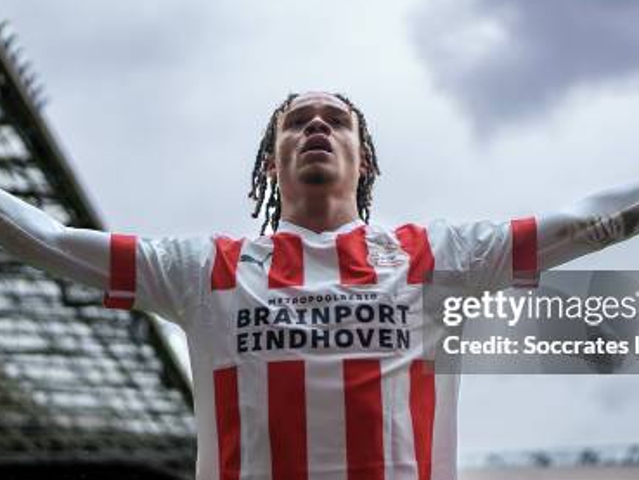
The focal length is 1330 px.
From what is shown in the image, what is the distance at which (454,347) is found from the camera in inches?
112

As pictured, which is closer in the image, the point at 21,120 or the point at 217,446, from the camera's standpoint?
the point at 217,446

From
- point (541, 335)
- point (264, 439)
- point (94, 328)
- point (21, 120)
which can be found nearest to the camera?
point (264, 439)

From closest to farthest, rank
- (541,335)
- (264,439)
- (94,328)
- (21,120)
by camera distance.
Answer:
1. (264,439)
2. (541,335)
3. (21,120)
4. (94,328)

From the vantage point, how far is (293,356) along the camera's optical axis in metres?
2.68

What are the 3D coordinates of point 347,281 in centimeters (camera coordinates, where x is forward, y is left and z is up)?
(281, -6, -9)

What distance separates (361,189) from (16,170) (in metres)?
13.4

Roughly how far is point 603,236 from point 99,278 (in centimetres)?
108

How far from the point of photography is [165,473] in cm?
3624

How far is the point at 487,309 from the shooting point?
3.29m

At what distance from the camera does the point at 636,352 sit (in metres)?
3.68

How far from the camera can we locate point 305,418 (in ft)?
8.60

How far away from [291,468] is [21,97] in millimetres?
12496

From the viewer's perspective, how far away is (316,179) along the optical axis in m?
2.98

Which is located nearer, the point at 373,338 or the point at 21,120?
the point at 373,338

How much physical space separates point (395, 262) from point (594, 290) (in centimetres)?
110

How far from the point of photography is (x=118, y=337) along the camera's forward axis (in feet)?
79.4

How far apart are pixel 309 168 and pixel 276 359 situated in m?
0.50

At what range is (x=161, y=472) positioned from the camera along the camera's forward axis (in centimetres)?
3608

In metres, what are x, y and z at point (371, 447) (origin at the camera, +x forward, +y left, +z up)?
(2.61, -0.10, -0.40)

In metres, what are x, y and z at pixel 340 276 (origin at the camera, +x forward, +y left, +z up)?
(2.83, -0.04, -0.08)

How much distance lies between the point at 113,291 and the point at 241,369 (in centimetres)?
36
